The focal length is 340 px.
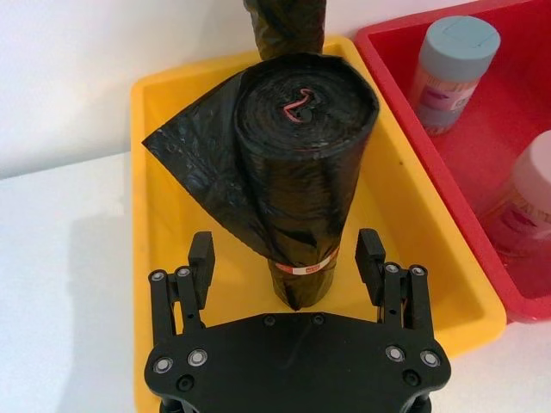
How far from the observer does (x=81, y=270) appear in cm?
27.5

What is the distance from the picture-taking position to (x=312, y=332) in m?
0.109

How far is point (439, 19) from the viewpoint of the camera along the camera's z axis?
284mm

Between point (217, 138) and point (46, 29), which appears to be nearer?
point (217, 138)

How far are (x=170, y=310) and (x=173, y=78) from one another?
8.15 inches

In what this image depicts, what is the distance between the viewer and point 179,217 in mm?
282

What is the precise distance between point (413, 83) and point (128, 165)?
0.271 m

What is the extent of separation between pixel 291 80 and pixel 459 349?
0.474 ft

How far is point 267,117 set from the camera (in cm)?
10.9

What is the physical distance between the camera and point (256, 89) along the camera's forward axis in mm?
116

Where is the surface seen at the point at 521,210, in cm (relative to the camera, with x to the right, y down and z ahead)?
(15.3, 0.2, 20.8)

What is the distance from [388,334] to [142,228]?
0.501ft

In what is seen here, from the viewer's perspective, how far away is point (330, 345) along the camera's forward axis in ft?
0.343

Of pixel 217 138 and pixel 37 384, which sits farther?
pixel 37 384

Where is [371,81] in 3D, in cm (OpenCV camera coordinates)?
(7.4, -9.6, 25.6)

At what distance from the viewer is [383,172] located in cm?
24.5

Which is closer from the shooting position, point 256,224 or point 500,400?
point 256,224

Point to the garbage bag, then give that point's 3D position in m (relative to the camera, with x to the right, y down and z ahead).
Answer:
[297,164], at (0.007, -0.013, 0.100)
